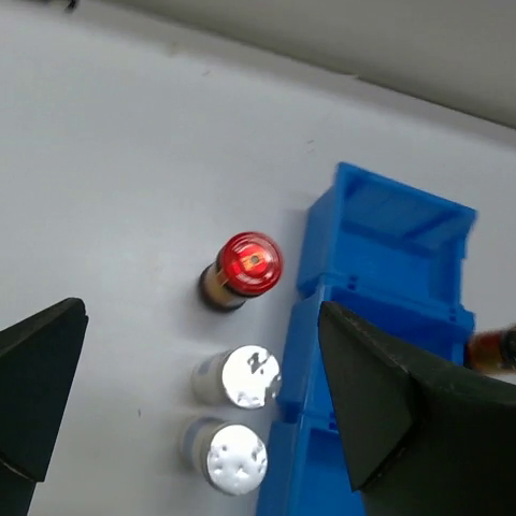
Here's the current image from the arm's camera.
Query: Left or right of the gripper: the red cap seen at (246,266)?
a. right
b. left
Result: a. right
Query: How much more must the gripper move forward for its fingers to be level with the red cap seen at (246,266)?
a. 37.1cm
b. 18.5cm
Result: b. 18.5cm
